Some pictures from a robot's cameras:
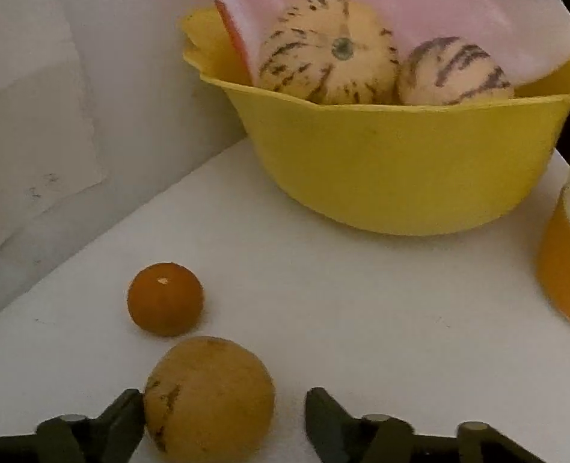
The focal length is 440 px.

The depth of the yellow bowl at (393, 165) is 0.163m.
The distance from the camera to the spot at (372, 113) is 0.139m.
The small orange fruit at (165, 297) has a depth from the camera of 0.178m.
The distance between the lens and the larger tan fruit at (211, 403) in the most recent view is 0.129m.
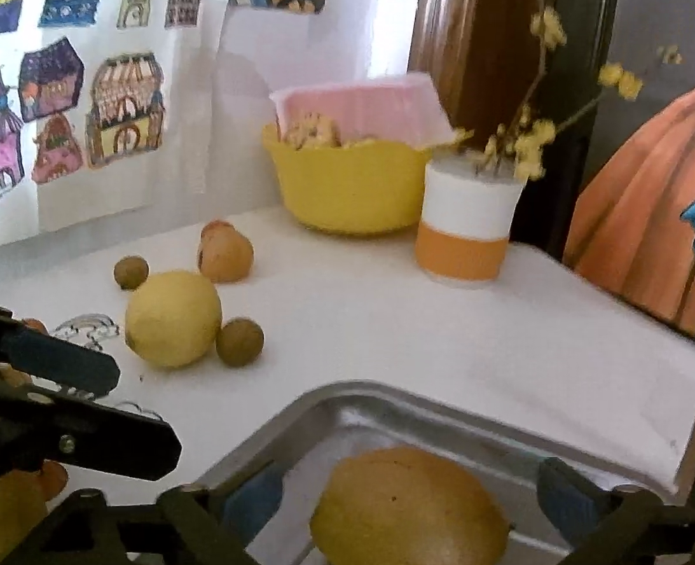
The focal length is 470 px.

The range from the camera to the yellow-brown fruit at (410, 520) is 0.130m.
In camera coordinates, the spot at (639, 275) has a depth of 0.590m.
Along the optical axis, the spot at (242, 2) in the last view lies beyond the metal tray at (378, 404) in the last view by 0.188m.
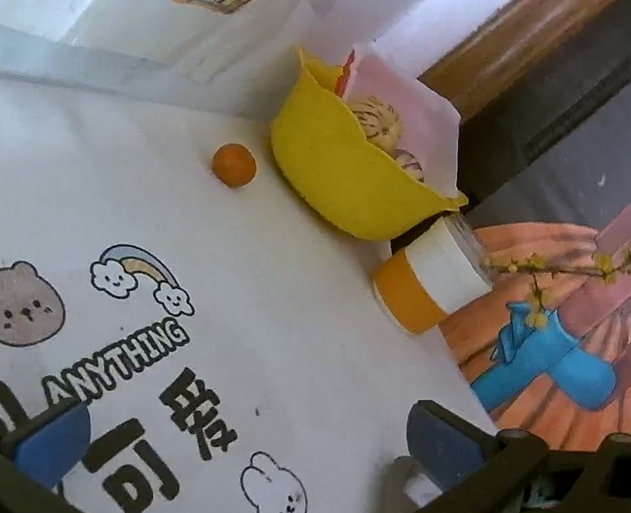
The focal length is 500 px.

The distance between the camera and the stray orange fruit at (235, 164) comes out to 0.347m.
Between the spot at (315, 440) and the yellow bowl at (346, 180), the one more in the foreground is the spot at (315, 440).
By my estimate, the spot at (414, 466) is 0.292m from the camera.
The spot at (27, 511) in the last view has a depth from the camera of 0.058m.
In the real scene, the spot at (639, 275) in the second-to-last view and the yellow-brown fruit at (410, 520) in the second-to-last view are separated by 0.612m, point to point.
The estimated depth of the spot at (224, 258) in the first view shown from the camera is 0.221m.
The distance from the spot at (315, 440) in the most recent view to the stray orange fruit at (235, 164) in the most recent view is 0.198m.
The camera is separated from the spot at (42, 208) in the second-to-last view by 0.351m.
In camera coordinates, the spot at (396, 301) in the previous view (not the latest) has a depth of 0.359m.
